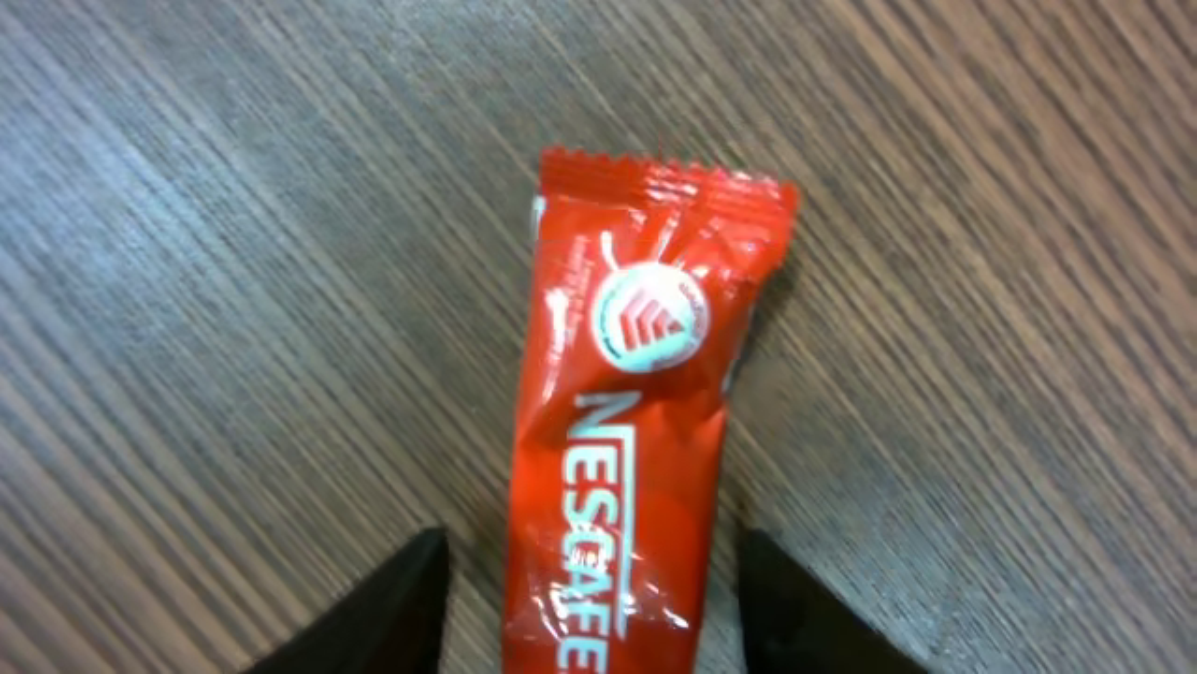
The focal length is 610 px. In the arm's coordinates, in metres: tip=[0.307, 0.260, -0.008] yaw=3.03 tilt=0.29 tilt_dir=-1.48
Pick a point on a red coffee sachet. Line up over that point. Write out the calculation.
Red coffee sachet: at (636, 431)
Where the gripper would land: (591, 558)
Error right in the picture ≈ 0.006 m
Error up in the picture ≈ 0.025 m
Picture right, in the arm's axes = (cos(yaw), sin(yaw)) = (cos(3.03), sin(3.03)) = (-0.994, 0.111)
Picture up, in the arm's axes = (-sin(yaw), cos(yaw)) = (-0.111, -0.994)
Move = error right × picture right + error up × picture up = 0.006 × (-0.994, 0.111) + 0.025 × (-0.111, -0.994) = (-0.009, -0.024) m
New position = tip + move = (0.307, 0.260) + (-0.009, -0.024) = (0.298, 0.236) m
Distance to move = √((-0.009)² + (-0.024)²) = 0.026 m
Lined up before the move (within 0.02 m)? 0.026 ≥ 0.02, so no
